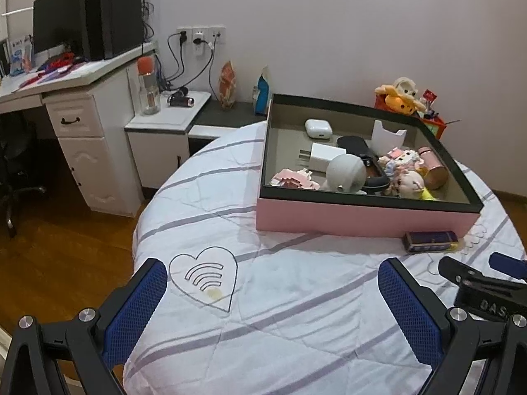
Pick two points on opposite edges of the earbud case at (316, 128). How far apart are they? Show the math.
True size ≈ 4.5 cm
Opposite edges: (305, 128), (332, 130)
Size in the image = √((332 - 305)² + (130 - 128)²) = 27 px
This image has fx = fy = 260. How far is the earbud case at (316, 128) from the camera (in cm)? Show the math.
Depth = focal length · true size / size in the image = 260 · 4.5 / 27 = 43.3 cm
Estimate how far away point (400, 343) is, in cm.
17.5
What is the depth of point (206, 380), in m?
0.147
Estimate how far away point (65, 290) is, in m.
0.798
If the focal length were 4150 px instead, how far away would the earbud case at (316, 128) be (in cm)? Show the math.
Depth = focal length · true size / size in the image = 4150 · 4.5 / 27 = 691.7 cm
